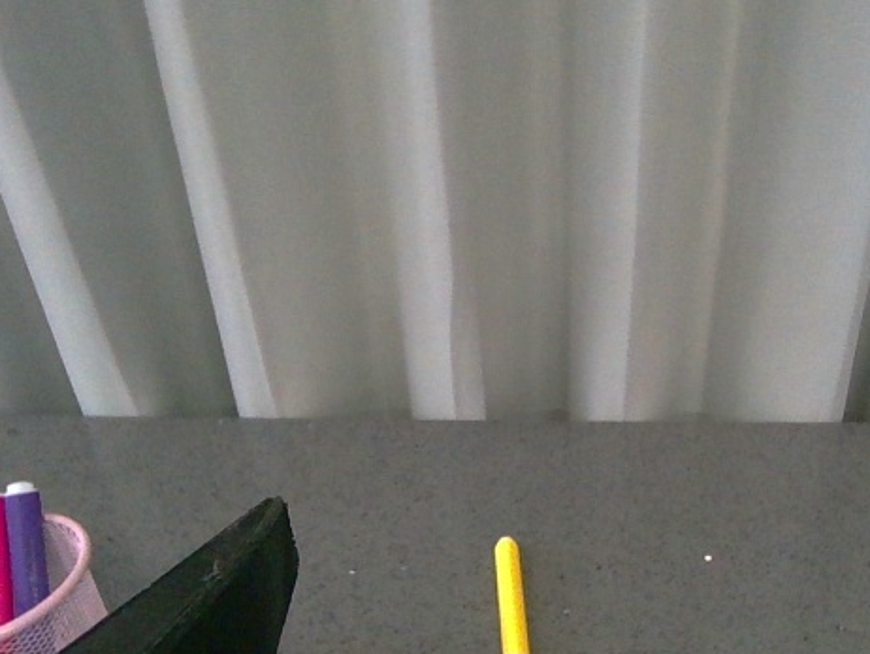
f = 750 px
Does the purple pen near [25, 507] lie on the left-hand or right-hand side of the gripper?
left
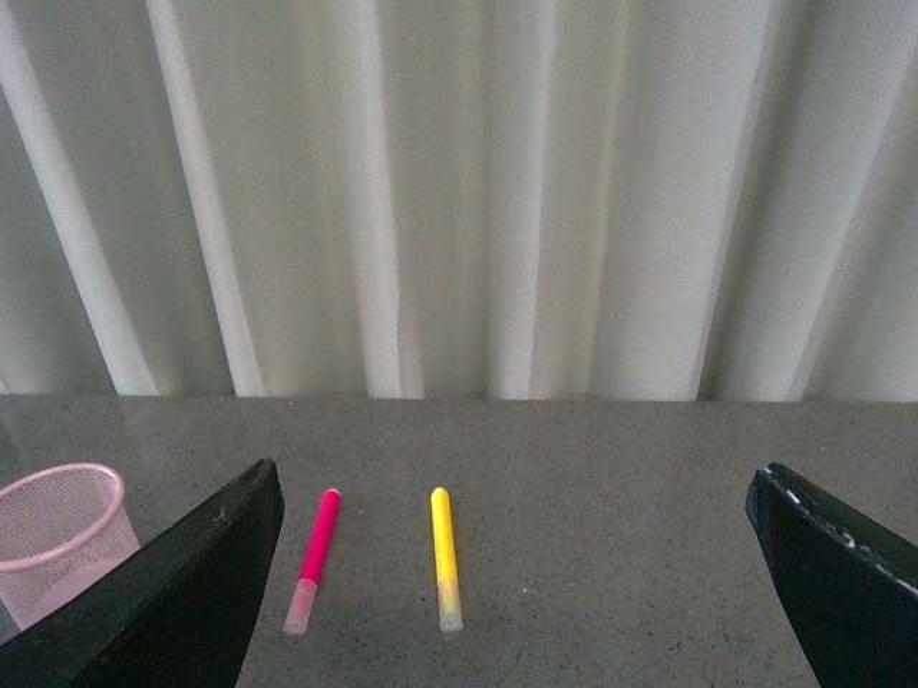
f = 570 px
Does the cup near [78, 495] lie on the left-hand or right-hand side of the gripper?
left
